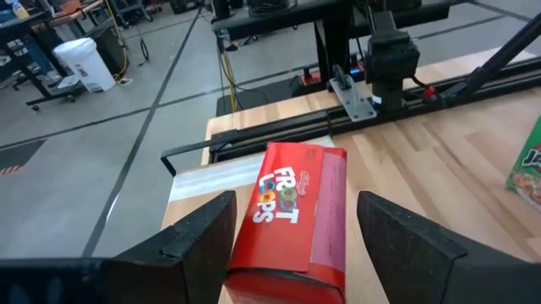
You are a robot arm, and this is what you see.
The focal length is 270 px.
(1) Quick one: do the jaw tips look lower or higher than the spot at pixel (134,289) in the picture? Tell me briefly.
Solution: In the picture, the jaw tips appear higher than the spot at pixel (134,289).
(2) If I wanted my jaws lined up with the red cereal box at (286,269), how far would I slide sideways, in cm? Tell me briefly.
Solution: Something like 0.6 centimeters left.
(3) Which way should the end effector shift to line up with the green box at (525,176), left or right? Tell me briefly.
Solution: My answer: right.
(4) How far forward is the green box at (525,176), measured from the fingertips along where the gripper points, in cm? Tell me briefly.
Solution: That'd be 22.5 centimeters.
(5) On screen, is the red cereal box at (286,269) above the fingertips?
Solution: No.
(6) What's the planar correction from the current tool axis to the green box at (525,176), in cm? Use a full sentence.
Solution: It's 31.6 centimeters right and 9.2 centimeters down in the gripper's frame.
